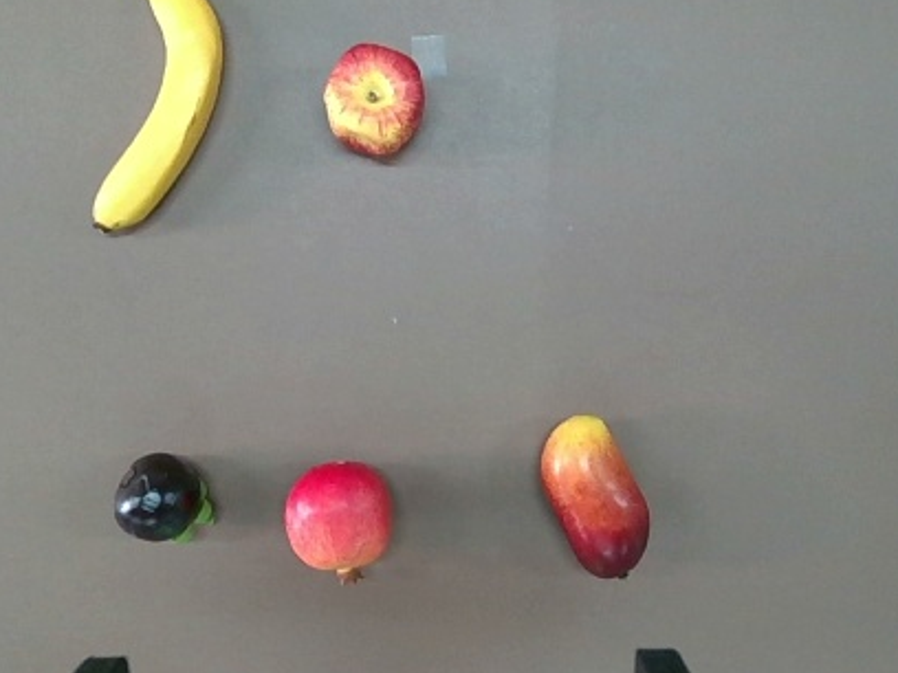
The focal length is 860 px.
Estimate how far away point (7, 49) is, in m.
0.608
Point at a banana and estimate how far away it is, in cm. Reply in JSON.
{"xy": [159, 152], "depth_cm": 59.1}
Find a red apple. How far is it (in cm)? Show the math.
Position in the image: (375, 93)
Edge pixels: (374, 45), (374, 157)
Apparent span = 157 − 45 = 112 px
Physical span ≈ 7.3 cm
Distance from the camera = focal length × physical span ÷ apparent span = 860 × 7.3 ÷ 112 = 56.1 cm
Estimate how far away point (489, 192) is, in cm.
62.5
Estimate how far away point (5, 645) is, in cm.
66.5
